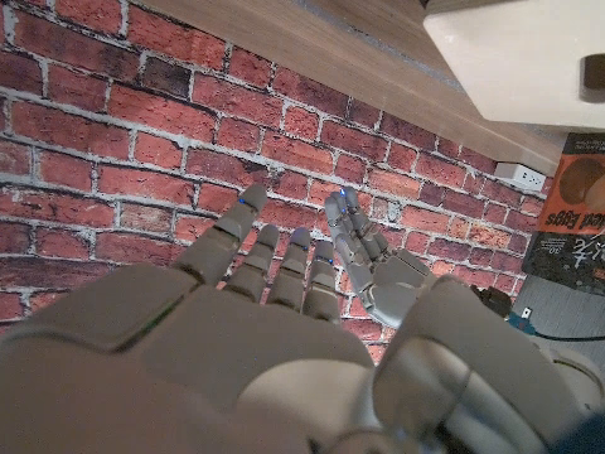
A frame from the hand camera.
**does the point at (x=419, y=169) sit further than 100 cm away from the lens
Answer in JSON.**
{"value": false}

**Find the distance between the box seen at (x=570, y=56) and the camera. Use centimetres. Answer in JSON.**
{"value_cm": 13}

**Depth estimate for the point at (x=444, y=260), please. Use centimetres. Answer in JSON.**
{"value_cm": 97}

